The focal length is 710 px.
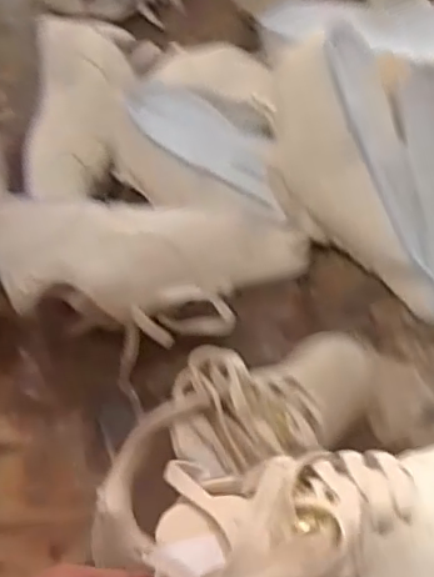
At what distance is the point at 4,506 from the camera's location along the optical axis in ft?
1.65

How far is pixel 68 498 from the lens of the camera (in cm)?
50.1

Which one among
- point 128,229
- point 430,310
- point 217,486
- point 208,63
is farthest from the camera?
point 208,63

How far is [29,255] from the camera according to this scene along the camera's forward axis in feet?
1.71

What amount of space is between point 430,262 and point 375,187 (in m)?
0.07

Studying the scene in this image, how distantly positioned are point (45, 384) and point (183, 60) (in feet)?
1.07

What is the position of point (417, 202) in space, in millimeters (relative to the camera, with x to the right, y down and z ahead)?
(152, -63, 544)

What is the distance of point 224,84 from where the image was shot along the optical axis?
646mm

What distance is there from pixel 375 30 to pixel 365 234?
24.2 centimetres

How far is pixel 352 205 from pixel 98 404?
258mm

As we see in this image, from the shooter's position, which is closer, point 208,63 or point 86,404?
point 86,404

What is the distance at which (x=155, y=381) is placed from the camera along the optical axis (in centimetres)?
57.8

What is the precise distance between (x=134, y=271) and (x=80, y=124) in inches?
6.70

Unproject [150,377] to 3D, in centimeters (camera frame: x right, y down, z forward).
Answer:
(-5.4, 7.4, 57.8)

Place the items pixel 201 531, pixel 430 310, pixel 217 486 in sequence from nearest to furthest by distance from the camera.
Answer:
1. pixel 201 531
2. pixel 217 486
3. pixel 430 310

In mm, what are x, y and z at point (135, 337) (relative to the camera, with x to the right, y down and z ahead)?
(-66, 41, 577)

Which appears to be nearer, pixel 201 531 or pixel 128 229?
pixel 201 531

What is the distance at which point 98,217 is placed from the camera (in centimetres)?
53.1

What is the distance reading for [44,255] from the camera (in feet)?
1.71

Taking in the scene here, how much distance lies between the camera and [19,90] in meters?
0.81

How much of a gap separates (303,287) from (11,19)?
0.52m

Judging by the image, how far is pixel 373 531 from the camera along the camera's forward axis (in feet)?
0.91

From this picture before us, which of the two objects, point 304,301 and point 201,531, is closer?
point 201,531
